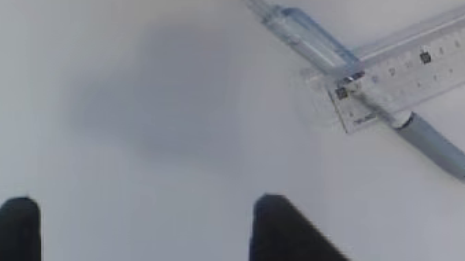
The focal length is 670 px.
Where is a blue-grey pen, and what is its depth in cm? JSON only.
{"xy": [288, 24], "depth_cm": 32.6}
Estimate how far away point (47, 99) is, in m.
0.300
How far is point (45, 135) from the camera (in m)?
0.297
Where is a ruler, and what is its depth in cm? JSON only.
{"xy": [431, 58], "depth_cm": 33.4}
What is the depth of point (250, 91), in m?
0.322
